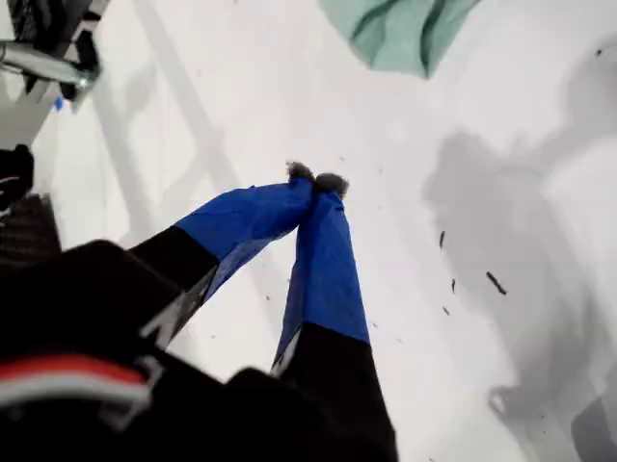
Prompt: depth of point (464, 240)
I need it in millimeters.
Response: Approximately 293 mm

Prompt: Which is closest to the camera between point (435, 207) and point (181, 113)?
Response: Point (435, 207)

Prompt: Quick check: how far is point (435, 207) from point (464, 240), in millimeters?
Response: Approximately 29 mm

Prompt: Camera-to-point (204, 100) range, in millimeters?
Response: Approximately 488 mm

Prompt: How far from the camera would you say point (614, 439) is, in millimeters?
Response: Approximately 237 mm

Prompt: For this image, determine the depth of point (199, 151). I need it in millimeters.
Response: Approximately 494 mm

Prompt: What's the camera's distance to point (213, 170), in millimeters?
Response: Approximately 476 mm

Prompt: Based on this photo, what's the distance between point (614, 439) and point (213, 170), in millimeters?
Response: Approximately 381 mm

